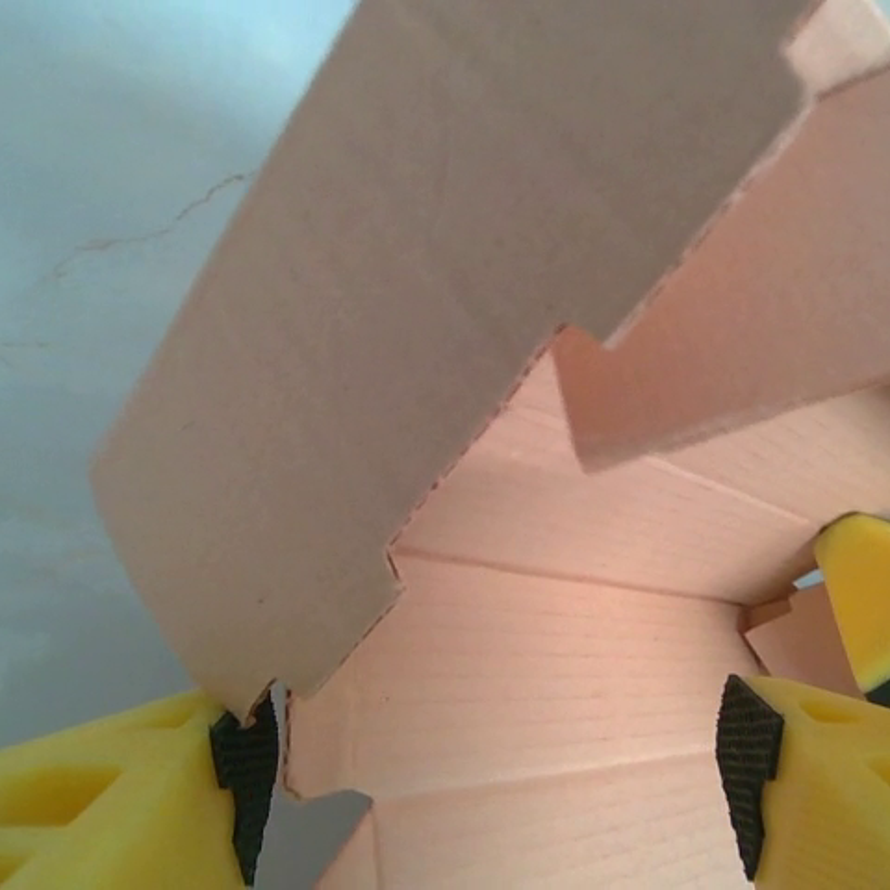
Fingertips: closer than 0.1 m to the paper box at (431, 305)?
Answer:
Yes
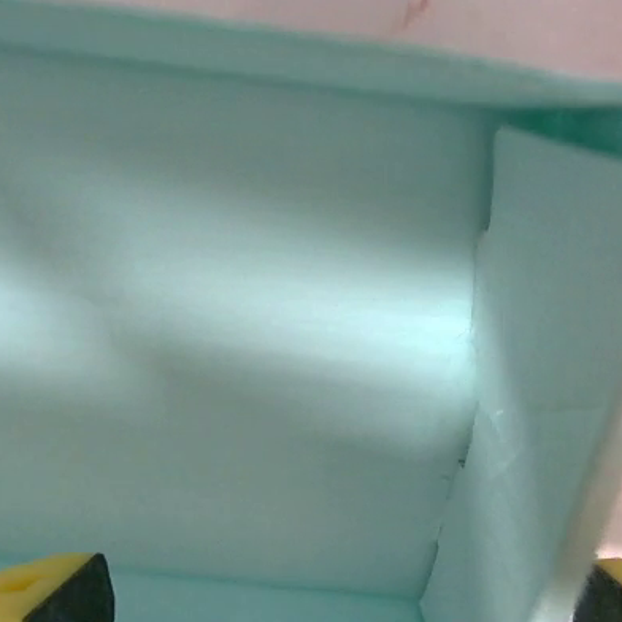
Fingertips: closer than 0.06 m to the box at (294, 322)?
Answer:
Yes
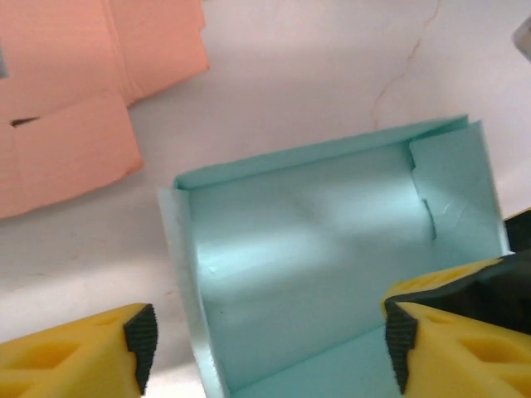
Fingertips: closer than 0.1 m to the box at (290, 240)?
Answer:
Yes
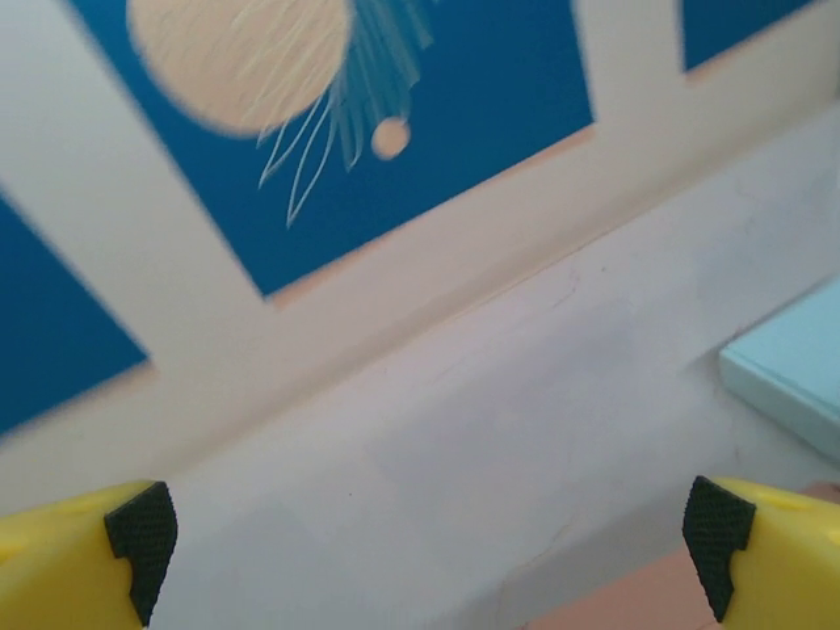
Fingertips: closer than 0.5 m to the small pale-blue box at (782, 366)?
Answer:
Yes
